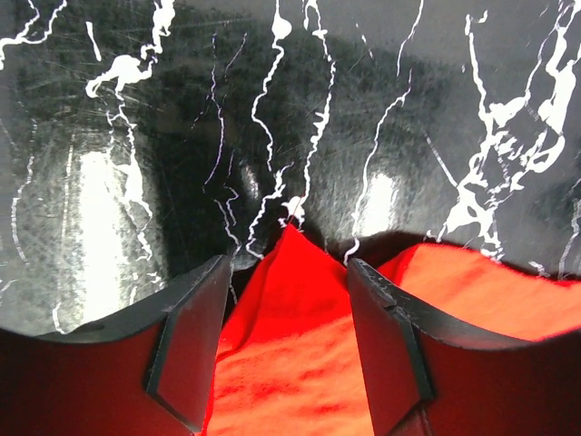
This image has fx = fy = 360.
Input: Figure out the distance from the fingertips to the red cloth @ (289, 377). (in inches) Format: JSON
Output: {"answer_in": 2.7}
